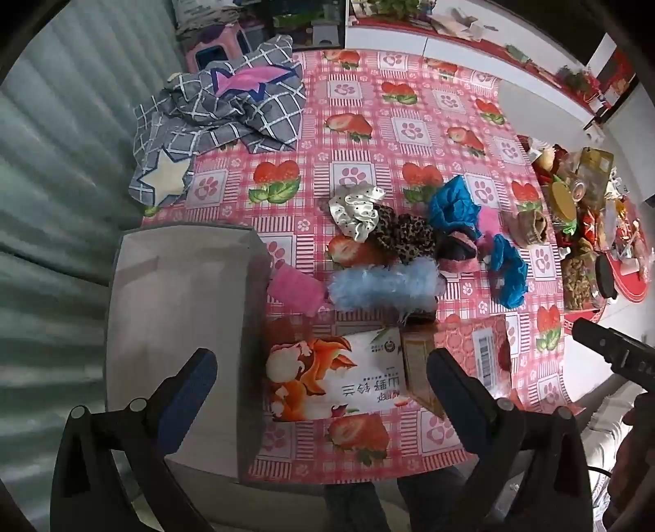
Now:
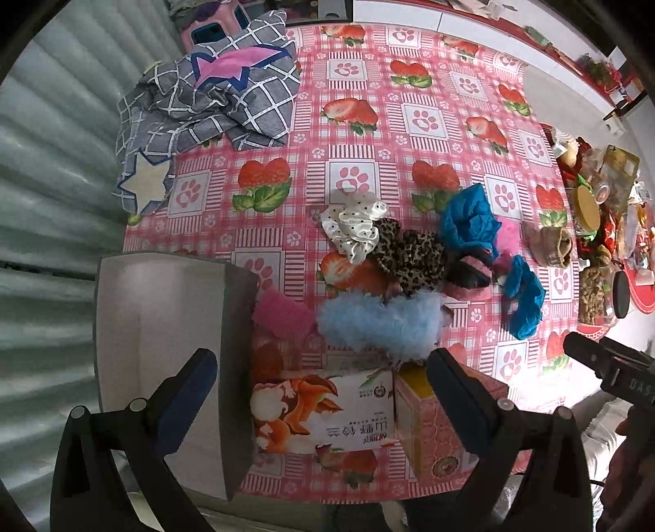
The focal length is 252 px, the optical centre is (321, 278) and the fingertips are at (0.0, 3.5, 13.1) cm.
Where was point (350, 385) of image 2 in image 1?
[362, 341]
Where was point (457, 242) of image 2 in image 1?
[444, 222]
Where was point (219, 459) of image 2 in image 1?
[233, 437]
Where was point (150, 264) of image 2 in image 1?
[172, 237]
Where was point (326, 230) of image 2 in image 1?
[333, 214]
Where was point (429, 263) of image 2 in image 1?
[421, 239]
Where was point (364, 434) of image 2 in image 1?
[378, 391]
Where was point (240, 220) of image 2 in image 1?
[255, 210]
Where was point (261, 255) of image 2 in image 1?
[274, 239]
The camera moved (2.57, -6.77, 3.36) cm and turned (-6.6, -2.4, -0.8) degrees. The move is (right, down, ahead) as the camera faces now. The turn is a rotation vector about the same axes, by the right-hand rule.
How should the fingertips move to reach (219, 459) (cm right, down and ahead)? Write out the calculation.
In image 1: (233, 437)
Lens distortion: too large to triangulate
Depth ≈ 19.3 cm
Right of the camera ≈ -10.4 cm
Down from the camera ≈ 18.5 cm
Offset = (right, down, depth) - fingertips = (-10.4, 18.5, 19.3) - (0.0, 3.5, 13.1) = (-10.4, 15.0, 6.2) cm
Would the fingertips close on that exact spot? no
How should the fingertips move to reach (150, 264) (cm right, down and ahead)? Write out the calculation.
In image 1: (172, 237)
Lens distortion: too large to triangulate
Depth ≈ 22.4 cm
Right of the camera ≈ -18.3 cm
Down from the camera ≈ -1.5 cm
Offset = (right, down, depth) - fingertips = (-18.3, -1.5, 22.4) - (0.0, 3.5, 13.1) = (-18.3, -5.0, 9.3) cm
Would the fingertips close on that exact spot? no
